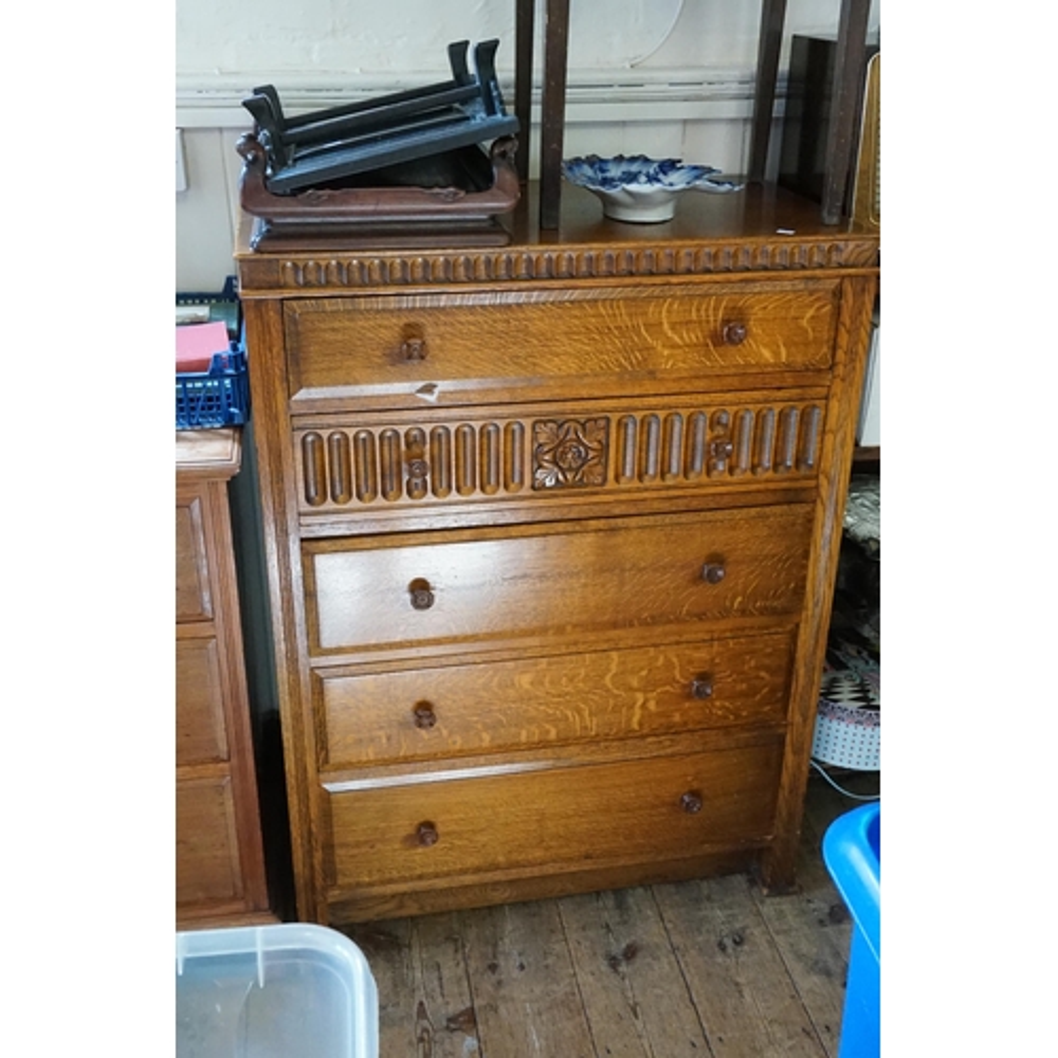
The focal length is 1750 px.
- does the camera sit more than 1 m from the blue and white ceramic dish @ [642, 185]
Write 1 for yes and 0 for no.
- 1
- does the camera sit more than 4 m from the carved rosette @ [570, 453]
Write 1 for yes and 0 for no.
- 0
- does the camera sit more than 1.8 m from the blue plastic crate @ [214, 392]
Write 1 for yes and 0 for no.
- 1
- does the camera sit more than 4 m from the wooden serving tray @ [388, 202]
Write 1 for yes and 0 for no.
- 0
